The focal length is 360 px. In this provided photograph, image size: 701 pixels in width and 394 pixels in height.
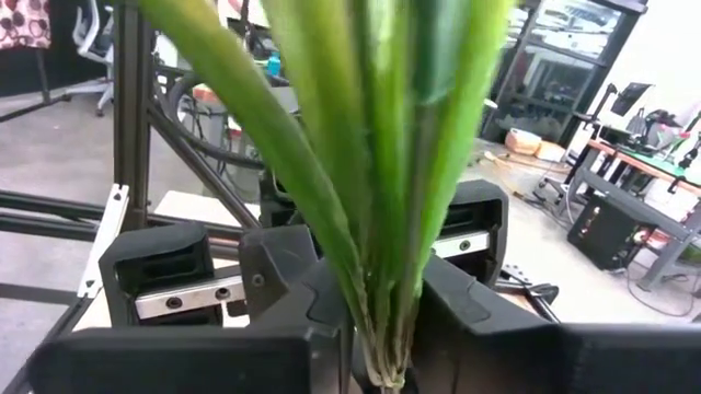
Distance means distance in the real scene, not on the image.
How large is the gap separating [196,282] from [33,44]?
3.637 m

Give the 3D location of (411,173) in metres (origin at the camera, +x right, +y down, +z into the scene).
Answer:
(0.011, -0.004, 0.066)

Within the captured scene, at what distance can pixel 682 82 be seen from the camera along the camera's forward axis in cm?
359.8

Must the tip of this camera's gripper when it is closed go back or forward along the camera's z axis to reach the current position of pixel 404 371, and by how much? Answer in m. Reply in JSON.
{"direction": "back", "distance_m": 0.023}

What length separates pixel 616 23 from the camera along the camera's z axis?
4.677m

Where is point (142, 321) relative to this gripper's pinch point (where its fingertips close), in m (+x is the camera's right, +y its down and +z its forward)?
(-0.099, 0.036, 0.044)

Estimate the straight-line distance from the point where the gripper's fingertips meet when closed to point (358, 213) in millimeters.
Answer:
43

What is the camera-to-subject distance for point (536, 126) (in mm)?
5367

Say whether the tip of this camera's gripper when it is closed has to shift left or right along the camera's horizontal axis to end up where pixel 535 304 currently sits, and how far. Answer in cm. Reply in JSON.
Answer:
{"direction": "right", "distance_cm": 34.7}

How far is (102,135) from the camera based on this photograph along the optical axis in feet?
8.516

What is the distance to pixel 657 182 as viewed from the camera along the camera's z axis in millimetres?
3040

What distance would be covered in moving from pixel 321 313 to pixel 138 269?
120mm

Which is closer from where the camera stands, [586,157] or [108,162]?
[108,162]

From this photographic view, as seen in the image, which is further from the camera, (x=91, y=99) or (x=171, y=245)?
(x=91, y=99)

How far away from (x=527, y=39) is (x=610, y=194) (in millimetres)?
2897

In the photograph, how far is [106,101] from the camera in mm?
3095

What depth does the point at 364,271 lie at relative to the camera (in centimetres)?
7.5

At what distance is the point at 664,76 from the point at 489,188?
5.128 metres

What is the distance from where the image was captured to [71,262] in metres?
1.507

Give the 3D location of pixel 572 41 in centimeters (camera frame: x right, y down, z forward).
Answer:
(305.1, -211.0, 485.4)

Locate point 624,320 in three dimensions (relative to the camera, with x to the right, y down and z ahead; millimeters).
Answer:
(1788, 811, 2300)

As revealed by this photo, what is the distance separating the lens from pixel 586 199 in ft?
11.728

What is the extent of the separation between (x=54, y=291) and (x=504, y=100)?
5553mm

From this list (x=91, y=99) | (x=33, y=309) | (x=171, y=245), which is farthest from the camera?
(x=91, y=99)

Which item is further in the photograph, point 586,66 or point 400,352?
point 586,66

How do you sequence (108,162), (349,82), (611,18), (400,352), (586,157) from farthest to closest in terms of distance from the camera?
(611,18), (586,157), (108,162), (400,352), (349,82)

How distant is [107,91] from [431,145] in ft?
12.905
